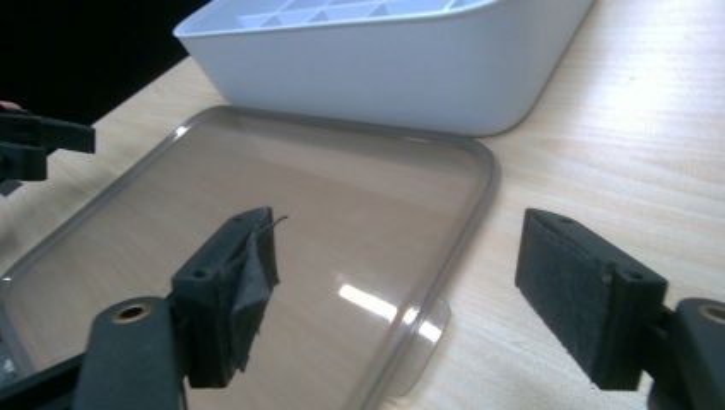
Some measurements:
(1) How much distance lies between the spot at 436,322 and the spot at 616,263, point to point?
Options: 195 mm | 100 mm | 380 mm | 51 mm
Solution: 100 mm
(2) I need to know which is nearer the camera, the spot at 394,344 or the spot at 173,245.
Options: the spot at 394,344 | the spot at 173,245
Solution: the spot at 394,344
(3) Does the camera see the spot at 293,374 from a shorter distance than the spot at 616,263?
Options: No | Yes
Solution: No
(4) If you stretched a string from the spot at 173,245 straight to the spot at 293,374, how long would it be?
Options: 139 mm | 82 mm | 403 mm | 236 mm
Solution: 139 mm
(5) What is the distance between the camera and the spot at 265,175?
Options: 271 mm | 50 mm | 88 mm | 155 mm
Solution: 271 mm
